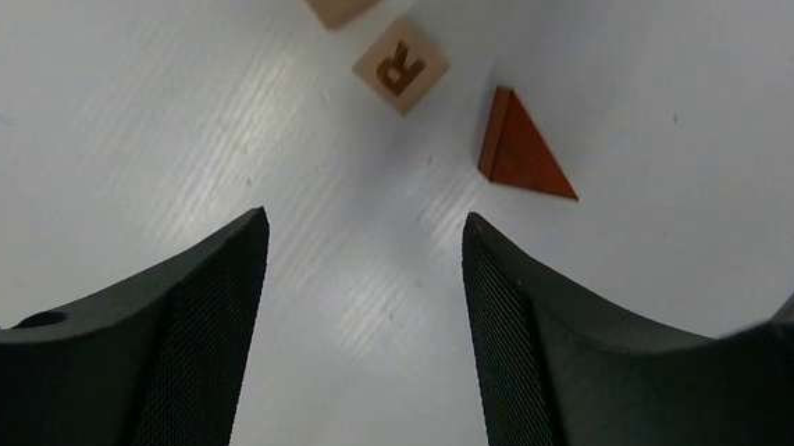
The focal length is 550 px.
Does the lettered cube @ (x=399, y=67) span less than 4.4 centimeters in width?
Yes.
The lettered cube @ (x=399, y=67) is the destination. Which way should the wedge be pushed: left or right?
left
To get the lettered cube @ (x=399, y=67) to the wedge, which way does it have to go in the frame: down or up?
down
